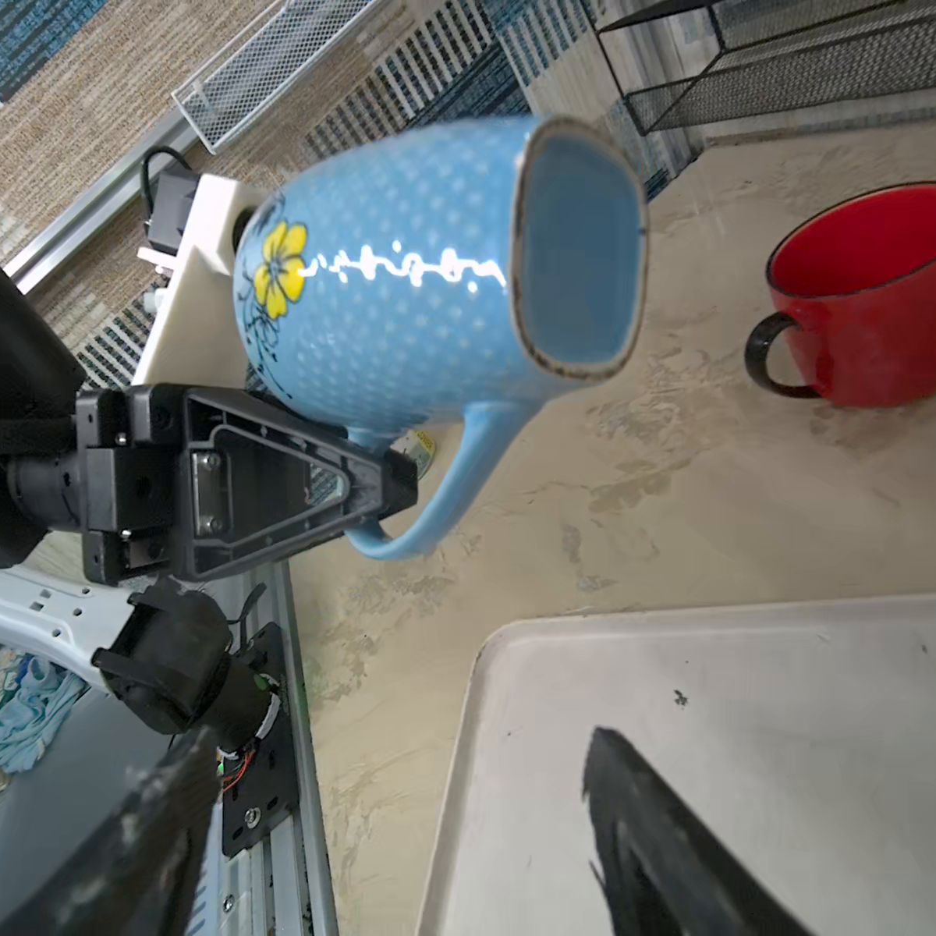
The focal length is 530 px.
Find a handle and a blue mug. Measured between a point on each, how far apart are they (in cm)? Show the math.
Handle: at (491, 420), depth ≈ 12.7 cm
Blue mug: at (438, 271), depth ≈ 11.0 cm
Difference in the image plane ≈ 3.1 cm
Depth difference = 12.7 - 11.0 = 1.7 cm
Straight-line distance = √(difference in the image plane² + depth difference²) = √(3.1² + 1.7²) = 3.5 cm
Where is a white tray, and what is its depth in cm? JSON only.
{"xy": [906, 749], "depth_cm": 21.4}
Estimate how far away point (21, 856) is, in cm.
57.3
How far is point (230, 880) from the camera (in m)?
0.383
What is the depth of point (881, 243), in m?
0.316
